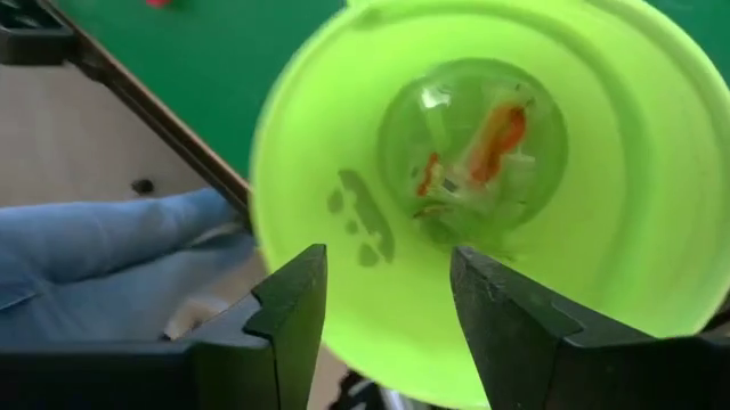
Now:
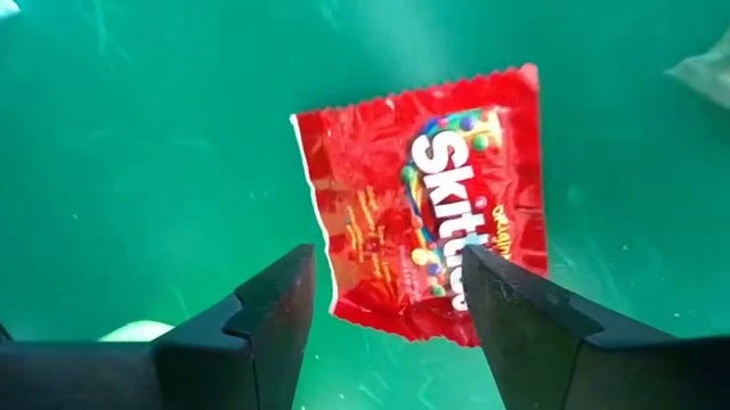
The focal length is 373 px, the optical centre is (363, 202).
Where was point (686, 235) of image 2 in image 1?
out of view
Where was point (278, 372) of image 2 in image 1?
on the gripper
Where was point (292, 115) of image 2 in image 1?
out of view
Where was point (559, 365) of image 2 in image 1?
on the gripper
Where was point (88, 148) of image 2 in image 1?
out of view
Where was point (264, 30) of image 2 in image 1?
out of view
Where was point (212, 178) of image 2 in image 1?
out of view
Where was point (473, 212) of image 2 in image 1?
out of view
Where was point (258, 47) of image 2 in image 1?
out of view
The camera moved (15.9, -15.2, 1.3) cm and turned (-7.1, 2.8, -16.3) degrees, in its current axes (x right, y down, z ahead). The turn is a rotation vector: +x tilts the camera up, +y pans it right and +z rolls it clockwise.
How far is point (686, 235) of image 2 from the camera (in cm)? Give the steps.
Same point in image 1: out of view, so can't triangulate
Estimated depth ≈ 9.5 cm
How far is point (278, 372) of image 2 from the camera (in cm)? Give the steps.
Same point in image 1: it moves with the camera, so can't triangulate
Estimated depth ≈ 7.3 cm
